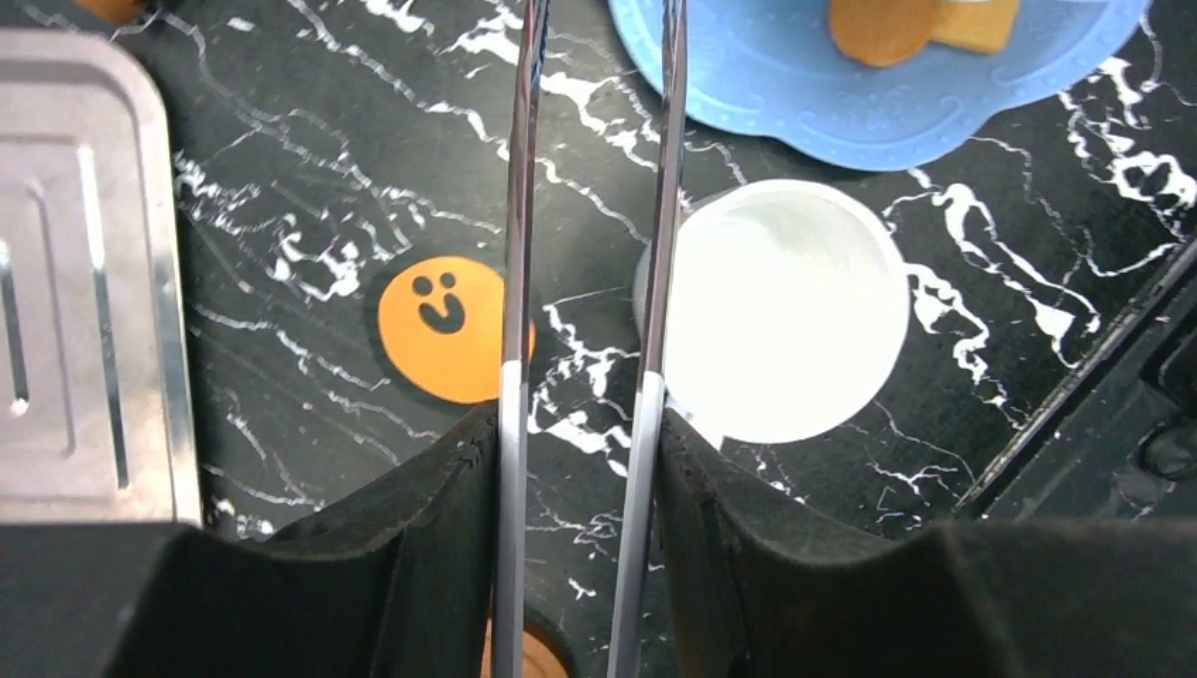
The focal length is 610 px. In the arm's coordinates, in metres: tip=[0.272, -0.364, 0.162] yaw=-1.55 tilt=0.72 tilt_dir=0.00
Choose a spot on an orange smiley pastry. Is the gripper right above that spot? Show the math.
Orange smiley pastry: pixel (442, 297)
Where the gripper would land: (576, 335)
Gap right in the picture ≈ -0.063 m
Gap up in the picture ≈ 0.019 m
Picture right, in the arm's axes = (cos(yaw), sin(yaw)) = (cos(-1.55), sin(-1.55)) = (0.021, -1.000)
Picture up, in the arm's axes = (-sin(yaw), cos(yaw)) = (1.000, 0.021)
Move = gap right × picture right + gap up × picture up = -0.063 × (0.021, -1.000) + 0.019 × (1.000, 0.021) = (0.018, 0.063) m
New position = tip + move = (0.272, -0.364) + (0.018, 0.063) = (0.290, -0.301) m
Length of the move = √(0.018² + 0.063²) = 0.066 m
Lined up (within 0.02 m)? 0.066 ≥ 0.02, so no
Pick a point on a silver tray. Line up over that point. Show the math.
Silver tray: pixel (98, 438)
Where the gripper would land: (576, 335)
Gap right in the picture ≈ -0.237 m
Gap up in the picture ≈ -0.050 m
Picture right, in the arm's axes = (cos(yaw), sin(yaw)) = (cos(-1.55), sin(-1.55)) = (0.021, -1.000)
Picture up, in the arm's axes = (-sin(yaw), cos(yaw)) = (1.000, 0.021)
Move = gap right × picture right + gap up × picture up = -0.237 × (0.021, -1.000) + (-0.050) × (1.000, 0.021) = (-0.055, 0.236) m
New position = tip + move = (0.272, -0.364) + (-0.055, 0.236) = (0.217, -0.128) m
Length of the move = √((-0.055)² + 0.236²) = 0.242 m
Already lined up (within 0.02 m)? 0.242 ≥ 0.02, so no
